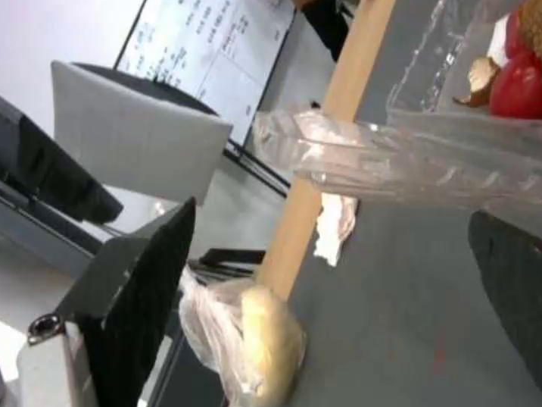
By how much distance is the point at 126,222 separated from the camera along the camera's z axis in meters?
2.70

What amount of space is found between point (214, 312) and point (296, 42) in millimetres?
3203

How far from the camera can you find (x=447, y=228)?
0.668 ft

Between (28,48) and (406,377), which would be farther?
(28,48)

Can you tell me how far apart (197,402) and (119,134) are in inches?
52.88

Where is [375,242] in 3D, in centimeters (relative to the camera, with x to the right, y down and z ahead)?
(8.1, 2.2, 27.9)

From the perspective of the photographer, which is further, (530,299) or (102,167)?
(102,167)

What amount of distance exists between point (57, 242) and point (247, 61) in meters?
2.47

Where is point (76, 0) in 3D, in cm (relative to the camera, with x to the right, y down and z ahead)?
(-135.3, -106.4, 272.2)

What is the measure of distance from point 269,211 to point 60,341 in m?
3.06

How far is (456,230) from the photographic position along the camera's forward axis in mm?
196

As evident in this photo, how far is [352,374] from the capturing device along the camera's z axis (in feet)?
0.78

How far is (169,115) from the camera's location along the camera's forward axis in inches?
64.31

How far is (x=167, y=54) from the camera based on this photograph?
9.159 feet

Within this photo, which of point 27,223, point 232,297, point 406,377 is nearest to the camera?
point 406,377

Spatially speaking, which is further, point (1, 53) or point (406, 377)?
point (1, 53)

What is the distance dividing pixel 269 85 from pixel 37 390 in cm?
321.5

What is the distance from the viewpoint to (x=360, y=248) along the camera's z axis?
0.30m

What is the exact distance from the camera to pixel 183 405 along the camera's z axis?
19.47 inches

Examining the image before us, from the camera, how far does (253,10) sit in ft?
10.01

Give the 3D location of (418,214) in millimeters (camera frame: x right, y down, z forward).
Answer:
(98, 6, 238)

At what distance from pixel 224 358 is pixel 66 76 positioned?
4.677 feet

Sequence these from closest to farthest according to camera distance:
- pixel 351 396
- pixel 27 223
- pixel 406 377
1. pixel 406 377
2. pixel 351 396
3. pixel 27 223
